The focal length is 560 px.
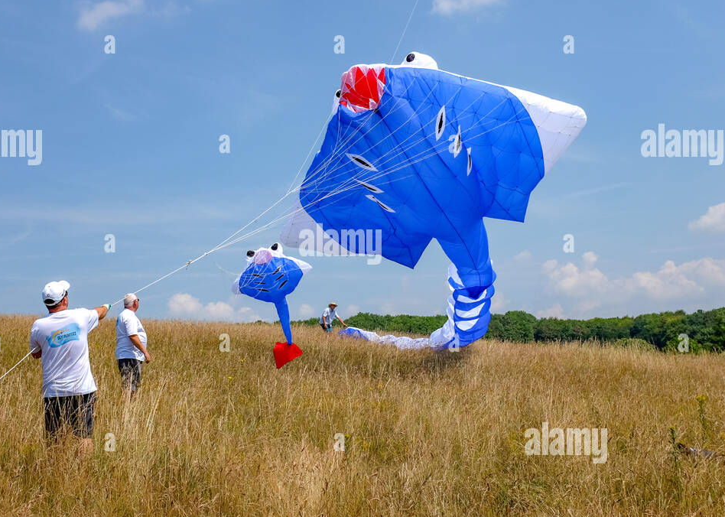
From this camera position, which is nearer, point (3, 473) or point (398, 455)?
point (3, 473)

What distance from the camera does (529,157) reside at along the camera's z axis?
386 inches

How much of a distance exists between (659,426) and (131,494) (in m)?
6.11

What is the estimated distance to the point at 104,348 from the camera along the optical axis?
440 inches

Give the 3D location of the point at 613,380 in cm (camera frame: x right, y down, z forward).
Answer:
(498, 243, 1117)

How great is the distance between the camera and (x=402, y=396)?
821 centimetres

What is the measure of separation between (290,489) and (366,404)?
12.1 feet

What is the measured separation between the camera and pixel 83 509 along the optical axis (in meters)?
3.96

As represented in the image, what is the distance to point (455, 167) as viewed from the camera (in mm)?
9717

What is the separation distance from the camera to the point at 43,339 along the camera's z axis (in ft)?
16.9

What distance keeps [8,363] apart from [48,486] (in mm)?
6270

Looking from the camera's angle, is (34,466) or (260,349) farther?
(260,349)

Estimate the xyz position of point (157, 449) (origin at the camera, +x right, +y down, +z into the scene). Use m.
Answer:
(-1.91, 1.77, 5.02)

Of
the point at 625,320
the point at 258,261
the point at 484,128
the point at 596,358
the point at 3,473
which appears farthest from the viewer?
the point at 625,320

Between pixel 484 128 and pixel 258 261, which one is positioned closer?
pixel 484 128

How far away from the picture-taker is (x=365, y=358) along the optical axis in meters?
12.5

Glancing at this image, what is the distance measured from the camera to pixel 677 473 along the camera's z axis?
16.8ft

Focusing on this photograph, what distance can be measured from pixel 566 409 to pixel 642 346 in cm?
1064

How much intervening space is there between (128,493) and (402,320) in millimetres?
26264

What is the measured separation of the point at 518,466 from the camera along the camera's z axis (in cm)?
551

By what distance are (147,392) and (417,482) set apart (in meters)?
4.10

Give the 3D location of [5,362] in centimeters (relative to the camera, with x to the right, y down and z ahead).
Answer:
(-629, 184, 949)

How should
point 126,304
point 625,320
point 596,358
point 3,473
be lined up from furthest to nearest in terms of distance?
point 625,320
point 596,358
point 126,304
point 3,473
